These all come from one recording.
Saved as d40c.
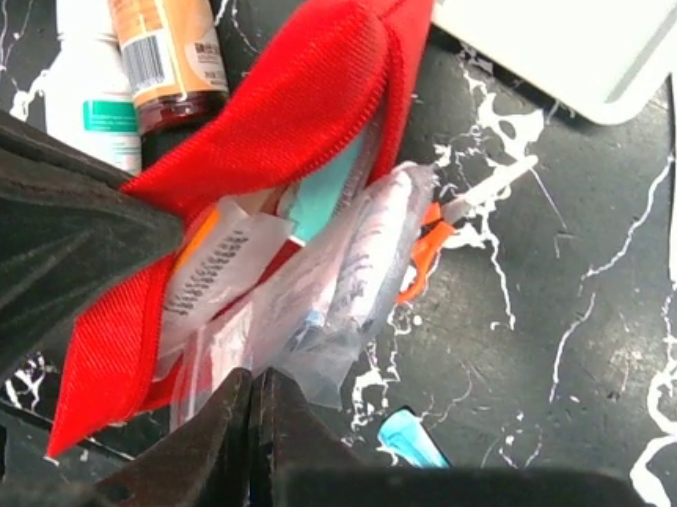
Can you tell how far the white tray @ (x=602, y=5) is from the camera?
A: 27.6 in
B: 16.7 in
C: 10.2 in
C
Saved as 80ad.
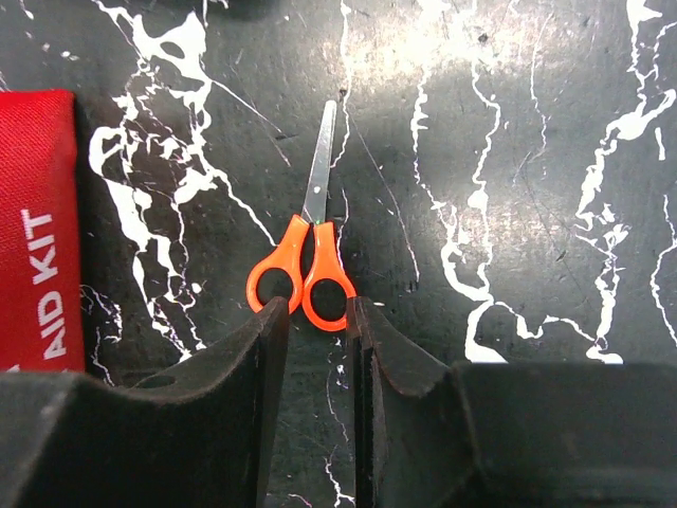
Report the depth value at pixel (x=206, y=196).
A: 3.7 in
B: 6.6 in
B
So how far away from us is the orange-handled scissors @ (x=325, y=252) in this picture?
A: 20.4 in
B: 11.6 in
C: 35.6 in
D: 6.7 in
D
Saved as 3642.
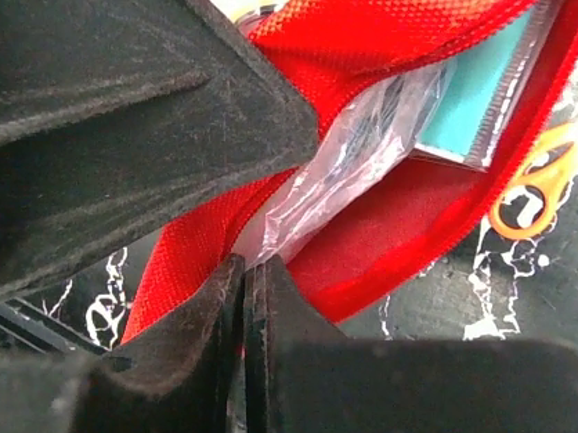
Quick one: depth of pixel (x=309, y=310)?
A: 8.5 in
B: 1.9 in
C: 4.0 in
C
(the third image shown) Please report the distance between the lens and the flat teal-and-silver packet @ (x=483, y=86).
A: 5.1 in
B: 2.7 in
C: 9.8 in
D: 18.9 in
A
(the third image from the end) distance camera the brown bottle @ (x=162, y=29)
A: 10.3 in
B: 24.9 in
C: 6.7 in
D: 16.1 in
A
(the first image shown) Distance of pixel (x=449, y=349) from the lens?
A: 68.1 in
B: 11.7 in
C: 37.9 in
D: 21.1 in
B
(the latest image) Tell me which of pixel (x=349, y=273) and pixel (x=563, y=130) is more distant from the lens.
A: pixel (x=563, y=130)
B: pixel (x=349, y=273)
A
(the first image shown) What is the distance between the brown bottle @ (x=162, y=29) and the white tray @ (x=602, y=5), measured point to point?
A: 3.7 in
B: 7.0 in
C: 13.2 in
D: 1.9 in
B
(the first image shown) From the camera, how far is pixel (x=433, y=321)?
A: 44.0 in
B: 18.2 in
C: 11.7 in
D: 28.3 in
C
